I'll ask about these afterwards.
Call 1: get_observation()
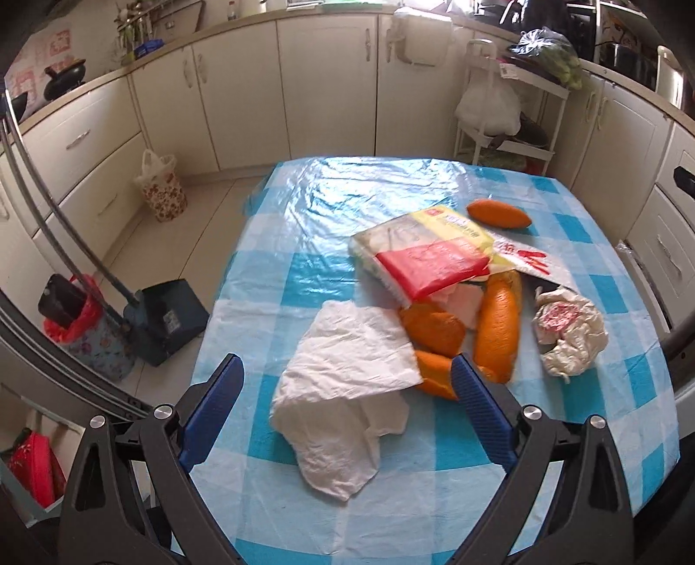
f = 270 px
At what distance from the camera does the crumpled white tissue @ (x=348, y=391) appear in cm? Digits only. 13.1
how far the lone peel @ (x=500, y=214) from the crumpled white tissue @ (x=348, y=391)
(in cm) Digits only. 25.0
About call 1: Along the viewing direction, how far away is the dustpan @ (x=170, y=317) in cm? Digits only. 68.0
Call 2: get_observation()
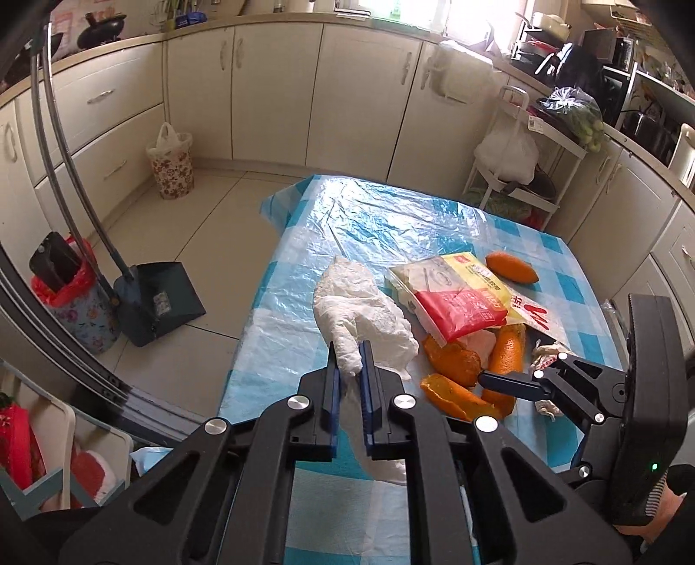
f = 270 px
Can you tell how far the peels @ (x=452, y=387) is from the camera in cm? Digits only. 17.3
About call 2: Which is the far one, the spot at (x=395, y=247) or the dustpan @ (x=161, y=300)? dustpan @ (x=161, y=300)
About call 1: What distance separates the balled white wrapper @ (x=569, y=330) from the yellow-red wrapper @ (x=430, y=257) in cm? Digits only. 12.6
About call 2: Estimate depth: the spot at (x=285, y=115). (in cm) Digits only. 94.5
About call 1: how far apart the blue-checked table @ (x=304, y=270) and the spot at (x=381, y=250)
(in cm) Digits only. 6.7
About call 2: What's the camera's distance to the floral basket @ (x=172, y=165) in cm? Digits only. 86.7
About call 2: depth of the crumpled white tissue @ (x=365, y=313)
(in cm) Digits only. 12.8
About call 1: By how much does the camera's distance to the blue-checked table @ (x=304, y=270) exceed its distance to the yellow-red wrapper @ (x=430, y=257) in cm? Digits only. 3.1
